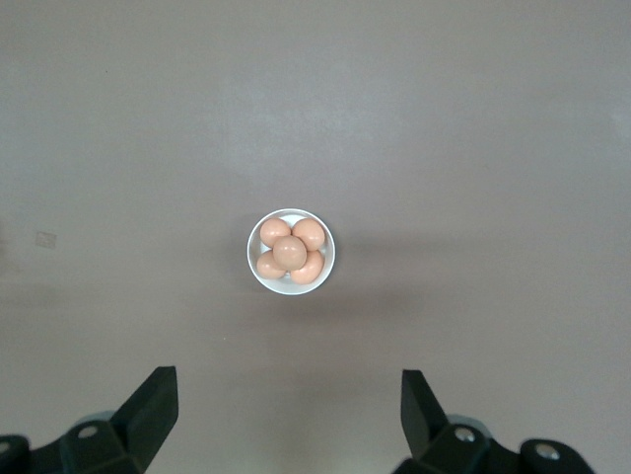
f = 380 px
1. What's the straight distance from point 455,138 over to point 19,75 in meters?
0.619
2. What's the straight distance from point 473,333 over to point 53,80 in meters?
0.714
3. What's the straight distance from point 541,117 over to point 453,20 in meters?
0.183
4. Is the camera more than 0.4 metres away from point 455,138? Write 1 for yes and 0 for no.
1
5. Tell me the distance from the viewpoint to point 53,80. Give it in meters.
0.529
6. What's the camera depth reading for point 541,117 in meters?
0.534
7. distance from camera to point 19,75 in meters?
0.528
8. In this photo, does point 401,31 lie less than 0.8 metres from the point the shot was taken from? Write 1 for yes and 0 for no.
1
